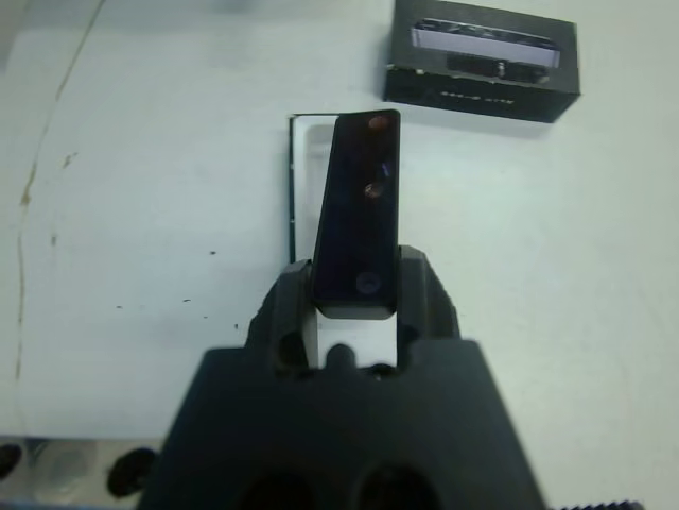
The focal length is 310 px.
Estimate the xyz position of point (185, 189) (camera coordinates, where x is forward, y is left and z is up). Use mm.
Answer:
(183, 96, 48)

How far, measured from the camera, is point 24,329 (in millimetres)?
165

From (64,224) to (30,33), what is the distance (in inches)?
5.76

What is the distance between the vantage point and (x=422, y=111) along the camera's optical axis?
0.200 m

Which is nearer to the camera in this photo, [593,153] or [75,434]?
[75,434]

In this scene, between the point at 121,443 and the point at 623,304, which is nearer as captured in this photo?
the point at 121,443

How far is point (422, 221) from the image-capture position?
0.612 feet

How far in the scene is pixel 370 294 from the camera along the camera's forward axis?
94mm

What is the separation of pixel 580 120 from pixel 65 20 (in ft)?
1.155

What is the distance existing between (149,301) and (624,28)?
0.377m

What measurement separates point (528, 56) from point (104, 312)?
279 millimetres

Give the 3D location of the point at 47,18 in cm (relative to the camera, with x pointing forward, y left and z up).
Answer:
(20.0, 20.7, 17.4)

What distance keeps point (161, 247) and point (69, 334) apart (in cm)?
6.6

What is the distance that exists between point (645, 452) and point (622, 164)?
175 mm

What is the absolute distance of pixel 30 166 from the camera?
0.593ft

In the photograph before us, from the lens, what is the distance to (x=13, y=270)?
6.67 inches

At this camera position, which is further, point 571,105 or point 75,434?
point 571,105

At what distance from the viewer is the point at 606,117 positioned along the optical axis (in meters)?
0.209

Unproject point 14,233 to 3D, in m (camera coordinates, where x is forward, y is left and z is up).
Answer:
(0.173, 0.191, 0.022)

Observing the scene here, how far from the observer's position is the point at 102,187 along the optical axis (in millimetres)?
181

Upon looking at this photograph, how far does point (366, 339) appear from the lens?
0.566 ft
